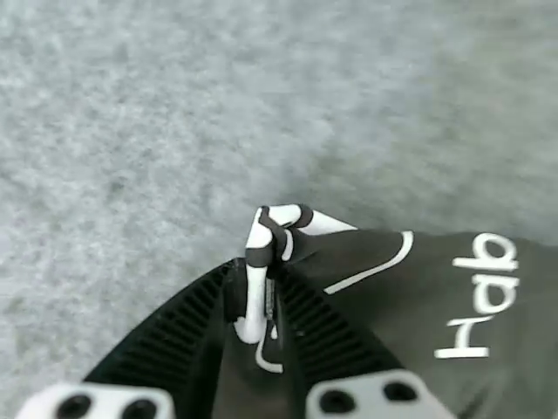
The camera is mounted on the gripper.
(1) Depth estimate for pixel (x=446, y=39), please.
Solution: approx. 0.127m
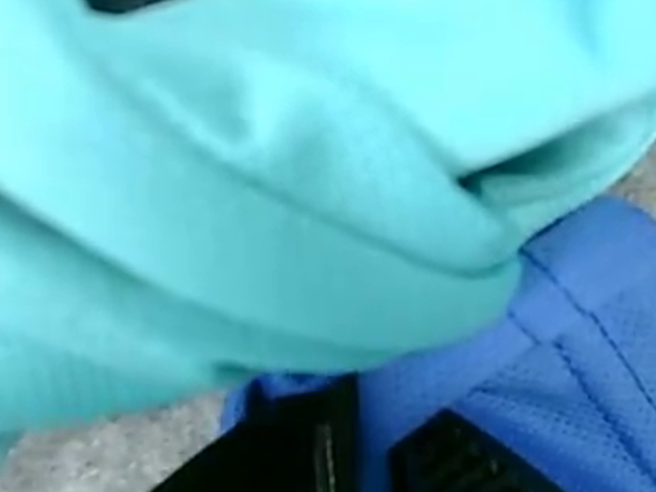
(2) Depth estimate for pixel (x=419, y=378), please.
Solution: approx. 0.115m
